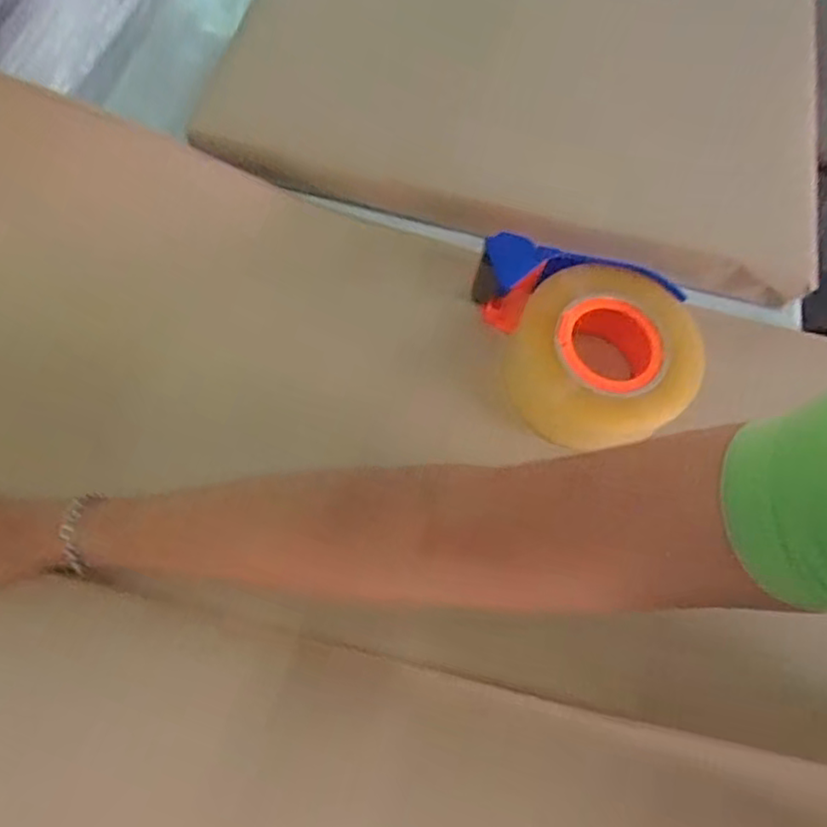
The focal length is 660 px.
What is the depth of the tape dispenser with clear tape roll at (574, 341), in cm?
49.3
